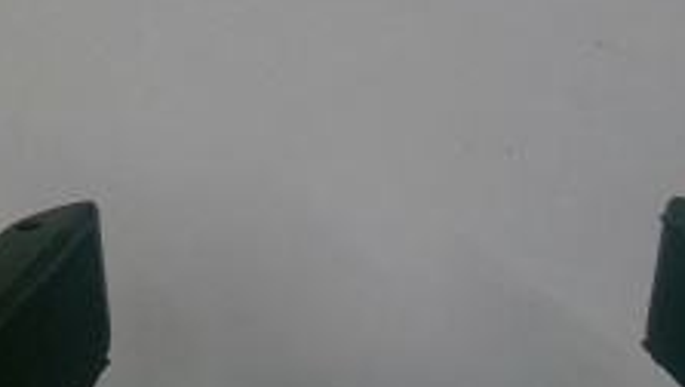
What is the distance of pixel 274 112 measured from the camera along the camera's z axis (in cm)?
17.9

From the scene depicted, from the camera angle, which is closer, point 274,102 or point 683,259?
point 683,259

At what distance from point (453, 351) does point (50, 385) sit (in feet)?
0.302

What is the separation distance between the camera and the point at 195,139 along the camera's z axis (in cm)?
16.8

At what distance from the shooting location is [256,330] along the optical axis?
14.0 cm

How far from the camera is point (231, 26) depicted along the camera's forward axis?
19.7 centimetres

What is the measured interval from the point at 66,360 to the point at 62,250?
0.51 inches

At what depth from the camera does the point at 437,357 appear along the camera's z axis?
0.144m

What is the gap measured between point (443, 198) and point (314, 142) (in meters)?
0.036

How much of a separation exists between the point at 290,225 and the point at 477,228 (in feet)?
0.152

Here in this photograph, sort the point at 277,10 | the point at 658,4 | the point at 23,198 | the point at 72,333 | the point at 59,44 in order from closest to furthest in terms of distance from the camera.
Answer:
the point at 72,333
the point at 23,198
the point at 59,44
the point at 277,10
the point at 658,4

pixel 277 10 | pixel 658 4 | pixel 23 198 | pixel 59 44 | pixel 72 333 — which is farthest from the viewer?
pixel 658 4

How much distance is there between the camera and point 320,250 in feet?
0.508

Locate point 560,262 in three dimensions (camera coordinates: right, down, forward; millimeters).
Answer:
(53, 17, 165)

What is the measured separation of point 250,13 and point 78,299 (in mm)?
138

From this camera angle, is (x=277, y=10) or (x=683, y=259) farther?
(x=277, y=10)

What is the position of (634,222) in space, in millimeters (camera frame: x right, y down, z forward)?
(76, 8, 177)

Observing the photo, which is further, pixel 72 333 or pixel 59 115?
pixel 59 115

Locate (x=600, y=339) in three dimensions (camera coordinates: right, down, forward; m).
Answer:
(0.058, 0.033, 0.154)

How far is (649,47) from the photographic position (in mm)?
227

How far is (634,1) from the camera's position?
243 millimetres

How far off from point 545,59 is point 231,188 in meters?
0.112

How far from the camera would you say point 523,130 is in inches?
7.50
